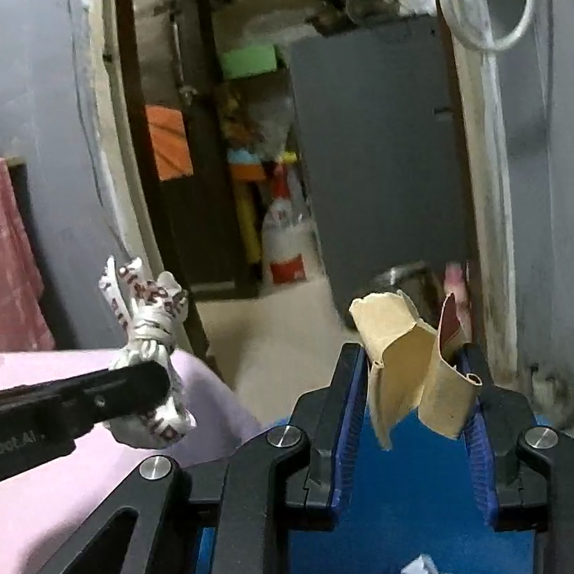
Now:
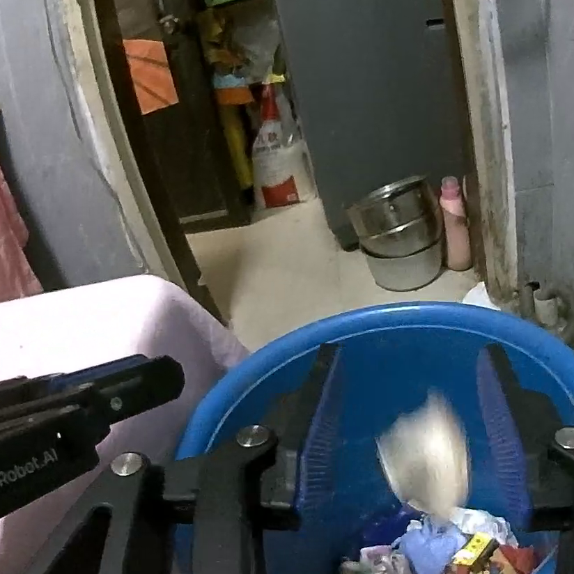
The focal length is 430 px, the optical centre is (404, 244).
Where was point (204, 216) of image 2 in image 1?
[214, 287]
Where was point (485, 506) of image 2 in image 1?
[478, 573]
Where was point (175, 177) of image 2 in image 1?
[186, 247]
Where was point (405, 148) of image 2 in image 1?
[412, 233]
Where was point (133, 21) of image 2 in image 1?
[154, 88]
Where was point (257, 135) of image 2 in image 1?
[267, 212]
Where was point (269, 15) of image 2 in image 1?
[284, 93]
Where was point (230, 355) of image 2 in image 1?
[243, 423]
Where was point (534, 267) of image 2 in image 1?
[533, 351]
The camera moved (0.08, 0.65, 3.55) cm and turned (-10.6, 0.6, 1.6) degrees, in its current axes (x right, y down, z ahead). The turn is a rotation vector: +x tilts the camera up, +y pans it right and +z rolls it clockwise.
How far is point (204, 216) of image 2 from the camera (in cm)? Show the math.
Match in image 1: (214, 287)
Lens distortion: too large to triangulate
Depth by eye ≈ 153.3 cm
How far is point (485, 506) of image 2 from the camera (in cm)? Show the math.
Match in image 1: (478, 573)
Lens distortion: too large to triangulate
Depth by eye ≈ 37.2 cm
